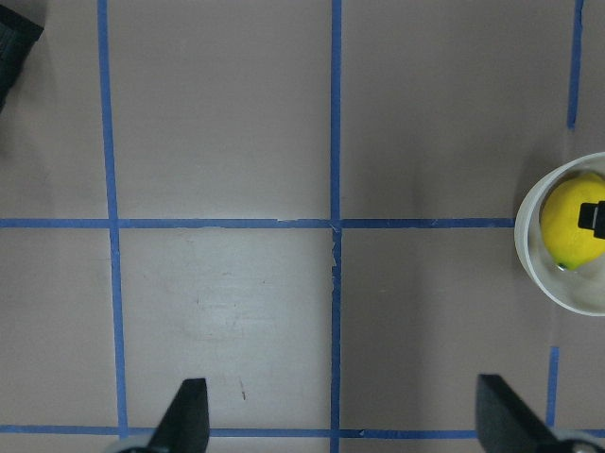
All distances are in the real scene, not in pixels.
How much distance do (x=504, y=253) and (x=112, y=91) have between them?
44.4 cm

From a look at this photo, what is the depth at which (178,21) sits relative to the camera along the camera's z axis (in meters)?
0.44

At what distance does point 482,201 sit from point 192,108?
31.8cm

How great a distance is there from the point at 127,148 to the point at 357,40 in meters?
0.26

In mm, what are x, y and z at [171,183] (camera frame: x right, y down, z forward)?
(-147, -44, 467)

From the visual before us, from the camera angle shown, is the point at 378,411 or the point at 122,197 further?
the point at 378,411

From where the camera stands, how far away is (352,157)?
1.511ft

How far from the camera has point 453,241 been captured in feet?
1.55

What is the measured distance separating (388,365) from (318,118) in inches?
11.07

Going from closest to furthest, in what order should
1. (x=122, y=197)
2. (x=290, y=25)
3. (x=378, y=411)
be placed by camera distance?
(x=290, y=25) → (x=122, y=197) → (x=378, y=411)

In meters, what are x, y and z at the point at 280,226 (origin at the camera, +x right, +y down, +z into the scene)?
(-0.032, 0.002, 0.472)

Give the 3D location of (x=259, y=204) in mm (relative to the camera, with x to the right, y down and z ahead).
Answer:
(-54, -23, 470)

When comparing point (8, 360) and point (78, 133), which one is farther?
point (8, 360)

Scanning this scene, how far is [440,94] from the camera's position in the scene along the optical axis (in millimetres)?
449

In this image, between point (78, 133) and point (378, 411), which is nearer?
point (78, 133)

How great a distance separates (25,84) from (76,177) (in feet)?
0.35

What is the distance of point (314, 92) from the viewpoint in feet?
1.48

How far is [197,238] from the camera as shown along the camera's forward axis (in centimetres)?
47.6

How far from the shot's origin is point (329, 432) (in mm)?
504

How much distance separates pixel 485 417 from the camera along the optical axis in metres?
0.13

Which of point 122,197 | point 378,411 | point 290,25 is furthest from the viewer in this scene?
point 378,411

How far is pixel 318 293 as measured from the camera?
19.00 inches

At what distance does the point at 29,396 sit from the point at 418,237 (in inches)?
18.71
